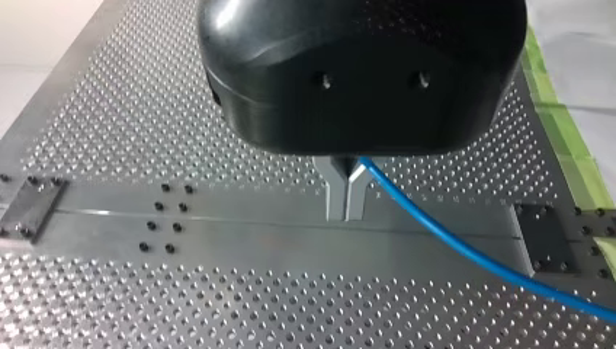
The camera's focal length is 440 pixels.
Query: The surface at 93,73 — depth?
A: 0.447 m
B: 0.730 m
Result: B
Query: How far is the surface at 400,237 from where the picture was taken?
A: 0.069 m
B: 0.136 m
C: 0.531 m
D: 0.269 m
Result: C
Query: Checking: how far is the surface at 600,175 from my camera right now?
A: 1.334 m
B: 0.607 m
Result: B
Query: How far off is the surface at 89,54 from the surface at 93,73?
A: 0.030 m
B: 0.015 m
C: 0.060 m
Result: C
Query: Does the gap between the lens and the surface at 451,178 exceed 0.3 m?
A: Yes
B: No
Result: A
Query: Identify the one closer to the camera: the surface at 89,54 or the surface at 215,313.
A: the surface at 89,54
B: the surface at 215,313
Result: B
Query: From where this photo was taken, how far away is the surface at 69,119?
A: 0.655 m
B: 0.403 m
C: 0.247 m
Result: A
